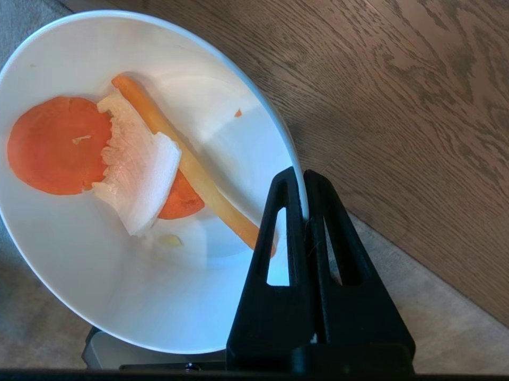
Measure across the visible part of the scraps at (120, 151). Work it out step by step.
Actual size ~ 8.5 cm
Opposite edges: (32, 108), (236, 208)
Size in pixels = sqrt((236 - 32)**2 + (208 - 108)**2) = 227 px
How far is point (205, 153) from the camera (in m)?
0.149
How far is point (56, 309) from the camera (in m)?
0.932
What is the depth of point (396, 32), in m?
0.478
